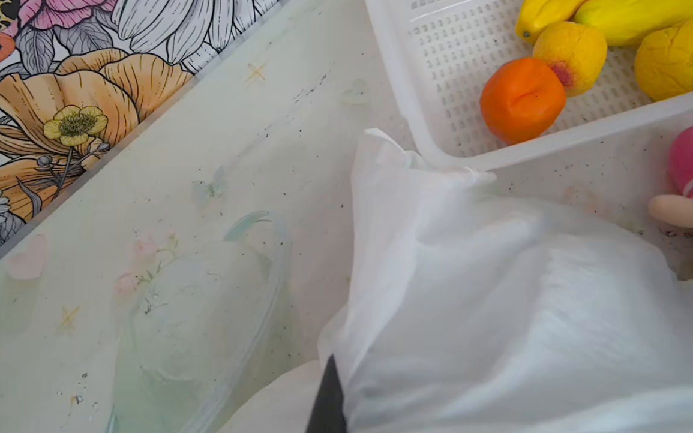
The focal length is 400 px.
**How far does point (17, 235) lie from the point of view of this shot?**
0.524m

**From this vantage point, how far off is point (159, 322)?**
0.442m

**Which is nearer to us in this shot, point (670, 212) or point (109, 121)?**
point (670, 212)

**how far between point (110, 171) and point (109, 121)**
0.061m

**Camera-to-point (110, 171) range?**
0.505m

